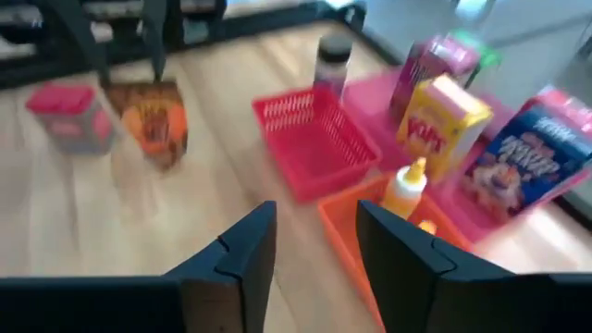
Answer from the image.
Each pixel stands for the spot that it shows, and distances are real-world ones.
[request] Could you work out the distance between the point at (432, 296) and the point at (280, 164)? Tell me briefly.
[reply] It comes to 12.3 inches.
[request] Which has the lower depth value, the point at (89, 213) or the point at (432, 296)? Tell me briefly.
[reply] The point at (432, 296) sits closer.
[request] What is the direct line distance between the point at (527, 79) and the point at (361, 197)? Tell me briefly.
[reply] Around 85.6 inches, point to point.
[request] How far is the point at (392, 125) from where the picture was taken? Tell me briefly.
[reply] I'd say 18.3 inches.
